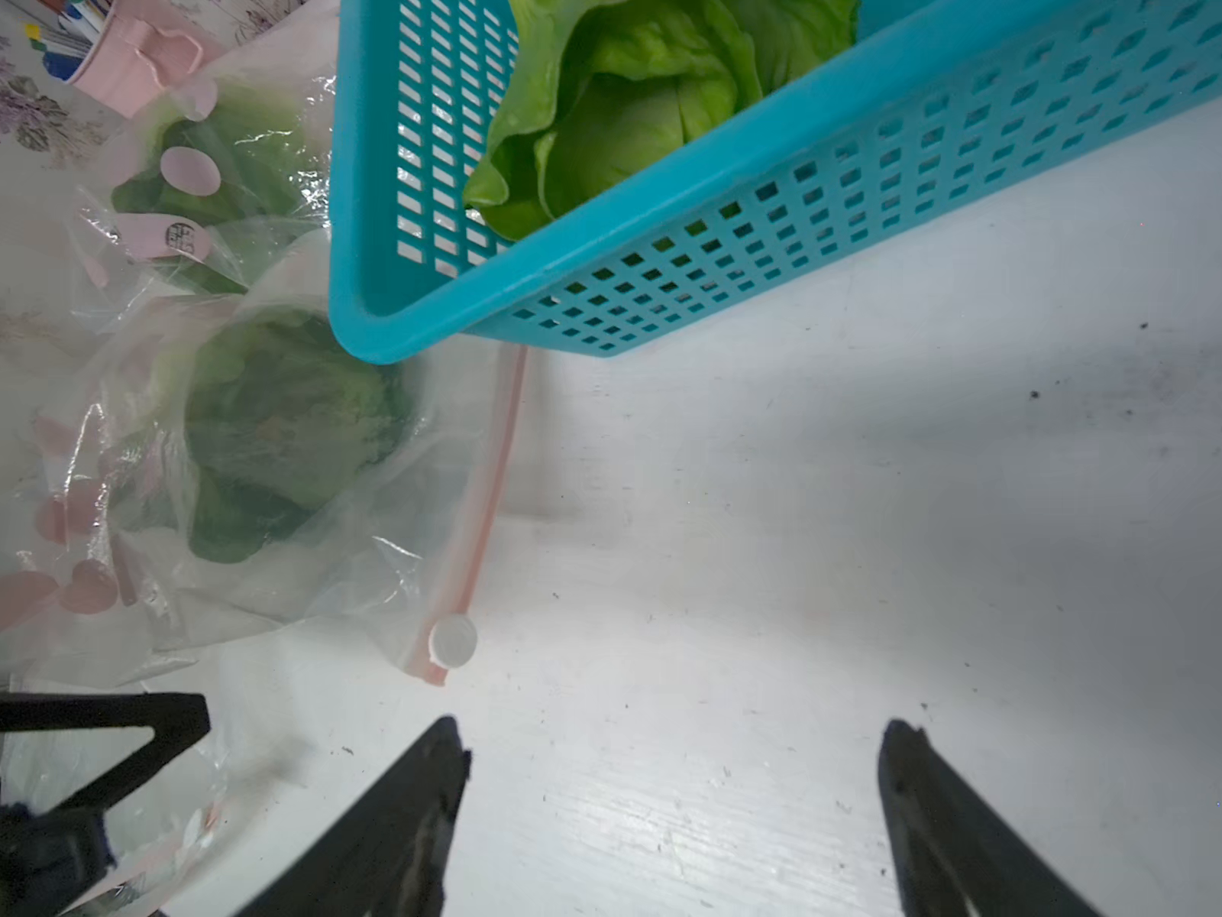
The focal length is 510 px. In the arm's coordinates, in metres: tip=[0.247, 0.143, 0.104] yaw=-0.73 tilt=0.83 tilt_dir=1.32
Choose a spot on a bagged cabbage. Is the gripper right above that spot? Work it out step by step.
Bagged cabbage: pixel (631, 78)
Going straight down, the gripper lands at: (794, 679)
Gap right in the picture ≈ -0.026 m
Gap up in the picture ≈ 0.178 m
Picture right, in the arm's axes = (cos(yaw), sin(yaw)) = (cos(-0.73), sin(-0.73)) = (0.745, -0.667)
Picture up, in the arm's axes = (-sin(yaw), cos(yaw)) = (0.667, 0.745)
Move = gap right × picture right + gap up × picture up = -0.026 × (0.745, -0.667) + 0.178 × (0.667, 0.745) = (0.099, 0.150) m
New position = tip + move = (0.247, 0.143) + (0.099, 0.150) = (0.346, 0.293) m
Distance to move = √(0.099² + 0.150²) = 0.180 m
Lined up (within 0.02 m)? 0.180 ≥ 0.02, so no
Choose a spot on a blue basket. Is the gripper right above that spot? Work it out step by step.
Blue basket: pixel (972, 93)
Going straight down, the gripper lands at: (794, 679)
Gap right in the picture ≈ 0.067 m
Gap up in the picture ≈ 0.138 m
Picture right, in the arm's axes = (cos(yaw), sin(yaw)) = (cos(-0.73), sin(-0.73)) = (0.745, -0.667)
Picture up, in the arm's axes = (-sin(yaw), cos(yaw)) = (0.667, 0.745)
Move = gap right × picture right + gap up × picture up = 0.067 × (0.745, -0.667) + 0.138 × (0.667, 0.745) = (0.142, 0.058) m
New position = tip + move = (0.247, 0.143) + (0.142, 0.058) = (0.389, 0.201) m
Distance to move = √(0.142² + 0.058²) = 0.153 m
Lined up (within 0.02 m)? 0.153 ≥ 0.02, so no
